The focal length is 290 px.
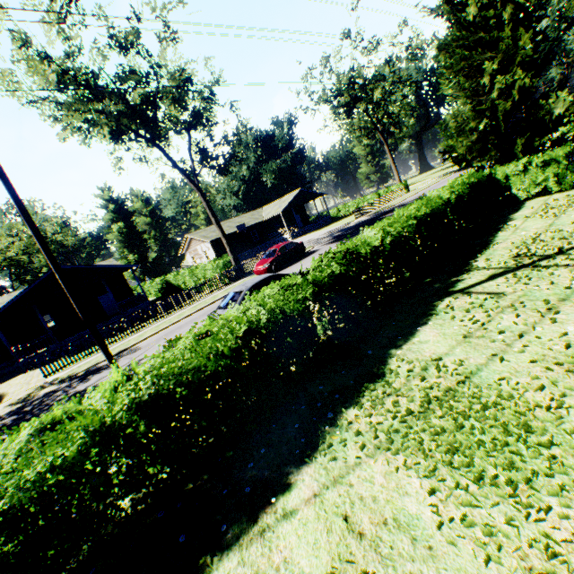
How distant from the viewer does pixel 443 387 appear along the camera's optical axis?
4543 mm

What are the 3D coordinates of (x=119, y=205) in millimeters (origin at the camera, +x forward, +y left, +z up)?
(63188, 36826, 17870)

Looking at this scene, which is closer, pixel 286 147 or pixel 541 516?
pixel 541 516

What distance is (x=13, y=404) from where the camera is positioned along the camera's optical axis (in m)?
13.9

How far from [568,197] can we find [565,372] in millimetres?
11204

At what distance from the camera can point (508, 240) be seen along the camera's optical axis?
935 centimetres

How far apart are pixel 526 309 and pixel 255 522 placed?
19.6ft

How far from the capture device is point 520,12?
47.5ft

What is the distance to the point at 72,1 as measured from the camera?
1579 centimetres

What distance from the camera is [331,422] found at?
4.70 meters

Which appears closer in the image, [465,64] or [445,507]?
[445,507]

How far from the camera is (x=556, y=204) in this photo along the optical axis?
1105cm

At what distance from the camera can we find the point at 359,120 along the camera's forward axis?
6247cm

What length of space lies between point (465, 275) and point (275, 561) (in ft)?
26.0

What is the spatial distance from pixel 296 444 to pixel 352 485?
1201 mm

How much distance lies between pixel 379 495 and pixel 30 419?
1343 centimetres

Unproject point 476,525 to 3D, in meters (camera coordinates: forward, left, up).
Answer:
(2.74, -1.81, -2.28)

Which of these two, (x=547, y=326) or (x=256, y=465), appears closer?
(x=256, y=465)

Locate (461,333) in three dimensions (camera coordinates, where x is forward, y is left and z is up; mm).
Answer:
(5680, -3452, -914)

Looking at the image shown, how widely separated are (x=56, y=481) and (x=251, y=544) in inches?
95.2

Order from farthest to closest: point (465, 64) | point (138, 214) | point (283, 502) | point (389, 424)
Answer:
1. point (138, 214)
2. point (465, 64)
3. point (389, 424)
4. point (283, 502)

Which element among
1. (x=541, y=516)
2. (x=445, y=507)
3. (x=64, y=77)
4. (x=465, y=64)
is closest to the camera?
(x=541, y=516)

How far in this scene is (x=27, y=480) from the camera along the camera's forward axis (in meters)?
3.33
